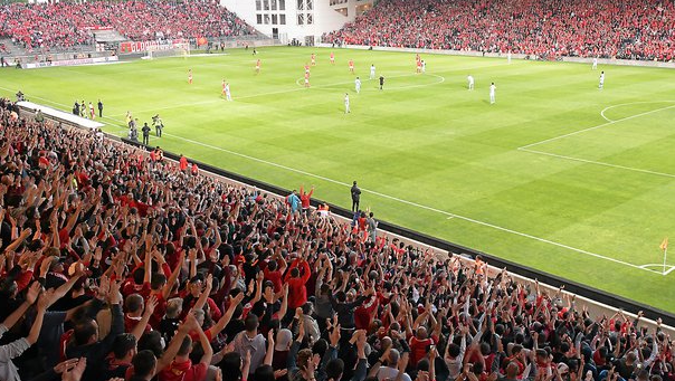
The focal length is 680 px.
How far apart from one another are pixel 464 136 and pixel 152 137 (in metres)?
14.6

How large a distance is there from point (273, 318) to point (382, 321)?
2559mm

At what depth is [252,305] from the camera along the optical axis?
287 inches

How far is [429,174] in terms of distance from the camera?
83.1 feet

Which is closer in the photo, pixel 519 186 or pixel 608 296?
pixel 608 296

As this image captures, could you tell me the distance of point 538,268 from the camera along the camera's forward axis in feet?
56.2

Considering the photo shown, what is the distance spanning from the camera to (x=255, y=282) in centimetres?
810

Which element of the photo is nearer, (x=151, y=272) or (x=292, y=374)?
(x=292, y=374)

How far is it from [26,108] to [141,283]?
31917 millimetres

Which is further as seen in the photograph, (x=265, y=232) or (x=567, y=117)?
(x=567, y=117)

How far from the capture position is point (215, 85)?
48.5m

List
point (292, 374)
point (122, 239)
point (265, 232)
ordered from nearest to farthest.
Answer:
point (292, 374)
point (122, 239)
point (265, 232)

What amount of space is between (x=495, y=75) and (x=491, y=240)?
3509 cm

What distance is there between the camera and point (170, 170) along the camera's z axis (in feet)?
72.6

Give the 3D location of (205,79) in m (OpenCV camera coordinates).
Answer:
(-10.05, -8.40, 51.50)

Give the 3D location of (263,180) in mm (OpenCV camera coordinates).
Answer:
(-2735, -372, 24994)

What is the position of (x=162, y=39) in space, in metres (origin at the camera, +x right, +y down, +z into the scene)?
(-20.55, -17.73, 79.68)

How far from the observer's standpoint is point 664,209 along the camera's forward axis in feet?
69.7

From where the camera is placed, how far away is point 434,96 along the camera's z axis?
42049 mm

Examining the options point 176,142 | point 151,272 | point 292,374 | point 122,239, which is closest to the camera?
point 292,374

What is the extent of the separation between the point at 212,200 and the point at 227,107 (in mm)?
24768

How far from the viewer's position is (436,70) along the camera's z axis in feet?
180

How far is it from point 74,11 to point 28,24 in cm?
785
